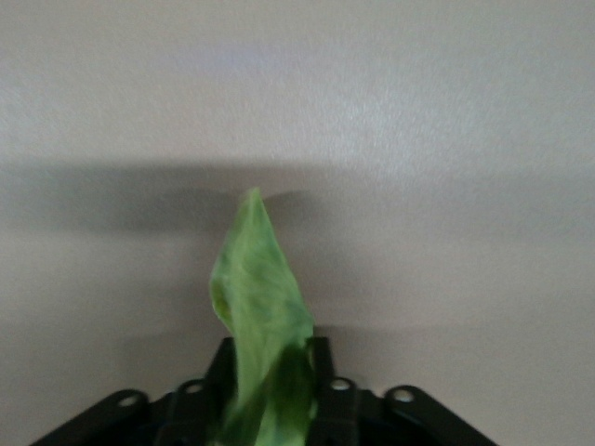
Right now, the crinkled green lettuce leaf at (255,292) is 5 cm from the gripper tips.
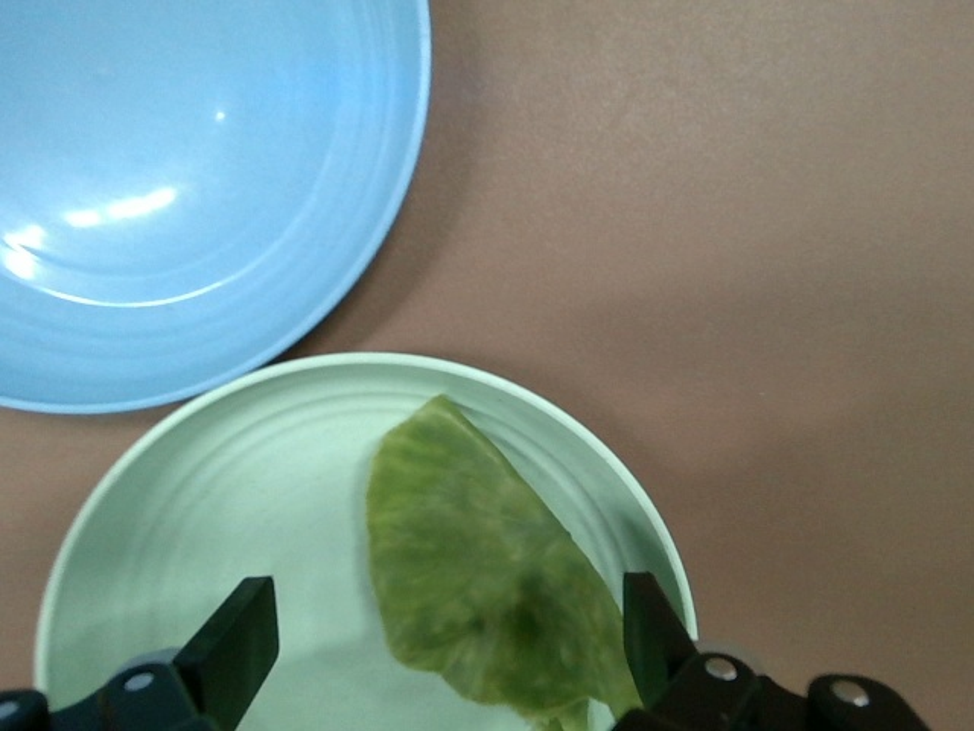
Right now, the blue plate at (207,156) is 15 cm from the gripper tips.
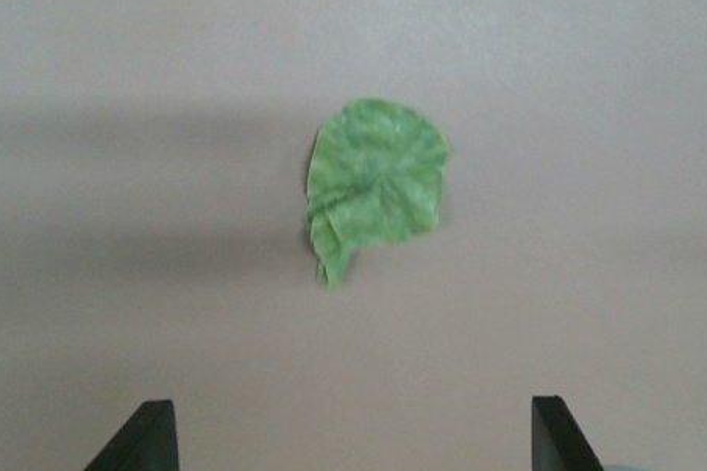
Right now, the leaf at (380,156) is 30 cm from the gripper tips.
